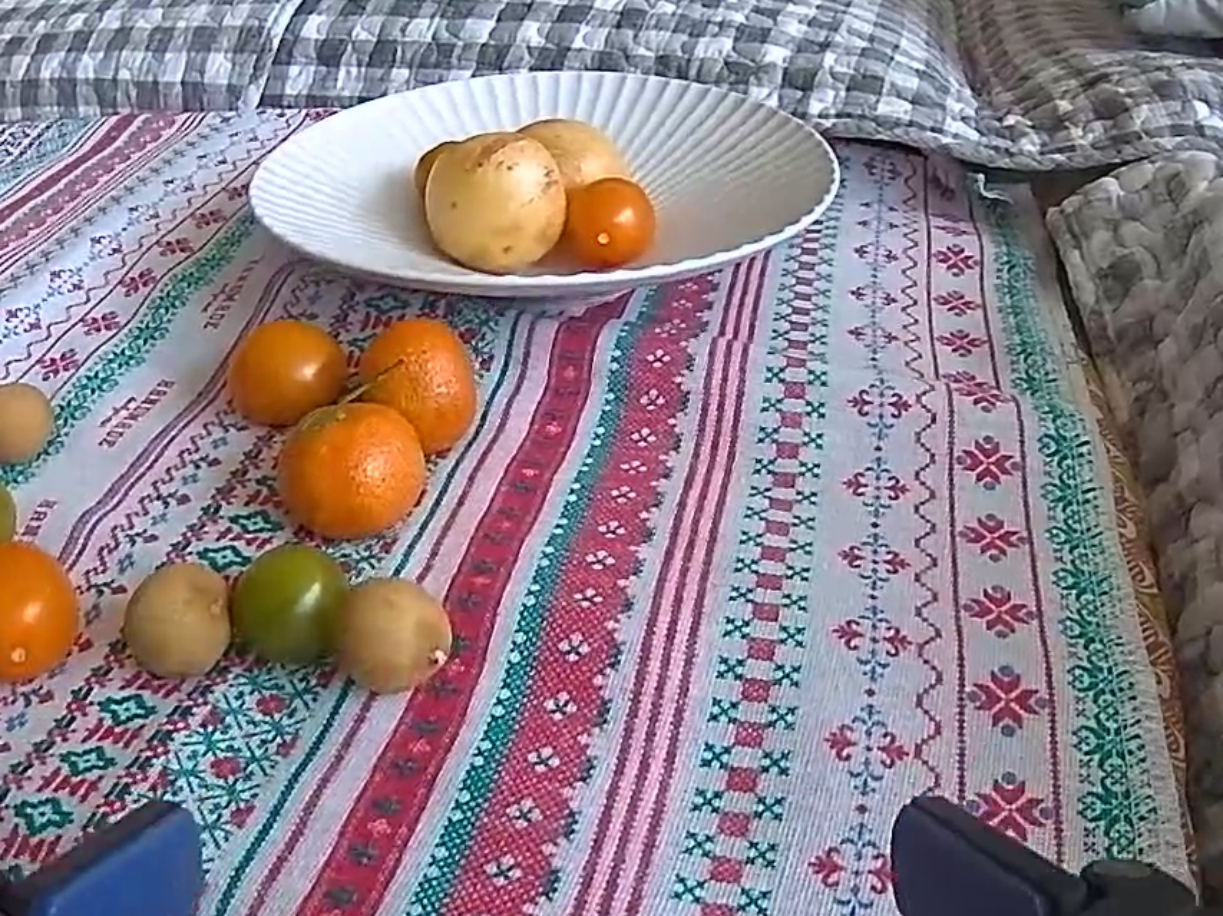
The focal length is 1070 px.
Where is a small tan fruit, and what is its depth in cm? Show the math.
Position in the image: (175, 618)
Endpoints: (176, 562), (176, 677)
Apparent span = 677 - 562 = 115 px
Real span ≈ 2.6 cm
Depth = focal length × real span / apparent span = 1070 × 2.6 / 115 = 24.2 cm
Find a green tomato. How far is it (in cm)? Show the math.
Position in the image: (286, 599)
Endpoints: (274, 659), (299, 545)
Apparent span = √((299 - 274)² + (659 - 545)²) = 117 px
Real span ≈ 2.7 cm
Depth = focal length × real span / apparent span = 1070 × 2.7 / 117 = 24.7 cm
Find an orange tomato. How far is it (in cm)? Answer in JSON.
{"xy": [16, 599], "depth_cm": 23.2}
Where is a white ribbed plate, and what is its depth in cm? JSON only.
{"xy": [733, 172], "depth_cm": 39.1}
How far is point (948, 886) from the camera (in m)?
0.106
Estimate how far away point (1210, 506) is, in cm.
25.9
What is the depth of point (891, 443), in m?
0.290
